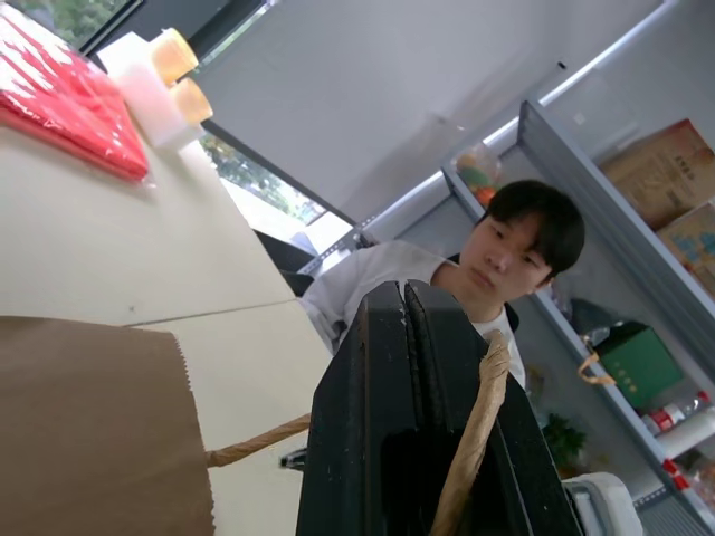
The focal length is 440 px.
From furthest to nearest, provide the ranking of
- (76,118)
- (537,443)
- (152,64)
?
(152,64) → (76,118) → (537,443)

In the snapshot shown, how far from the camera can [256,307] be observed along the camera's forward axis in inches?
23.08

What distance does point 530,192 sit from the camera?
0.799 m

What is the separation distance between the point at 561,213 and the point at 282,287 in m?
0.508

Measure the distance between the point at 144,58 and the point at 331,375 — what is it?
646mm

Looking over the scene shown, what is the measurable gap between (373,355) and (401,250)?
35.45 inches

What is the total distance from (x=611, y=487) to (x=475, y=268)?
0.673m

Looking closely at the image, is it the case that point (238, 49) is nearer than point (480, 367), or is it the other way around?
point (480, 367)

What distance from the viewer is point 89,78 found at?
486 millimetres

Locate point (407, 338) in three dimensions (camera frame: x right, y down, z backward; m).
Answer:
(0.008, 0.011, -0.072)

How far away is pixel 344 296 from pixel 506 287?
356mm

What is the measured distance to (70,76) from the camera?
18.16 inches

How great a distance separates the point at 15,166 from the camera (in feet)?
1.181

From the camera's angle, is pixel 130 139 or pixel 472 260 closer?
pixel 130 139

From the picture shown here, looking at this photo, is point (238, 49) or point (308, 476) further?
point (238, 49)

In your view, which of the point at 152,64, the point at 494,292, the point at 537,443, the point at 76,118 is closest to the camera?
the point at 537,443

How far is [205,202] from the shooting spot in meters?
0.645

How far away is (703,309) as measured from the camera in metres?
1.288

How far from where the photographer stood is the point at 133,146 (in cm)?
49.5

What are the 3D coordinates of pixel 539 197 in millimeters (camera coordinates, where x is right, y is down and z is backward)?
(327, -130, -791)

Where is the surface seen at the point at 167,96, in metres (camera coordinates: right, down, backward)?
(-0.251, -0.228, -0.575)

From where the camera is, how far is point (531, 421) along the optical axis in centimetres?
6.0
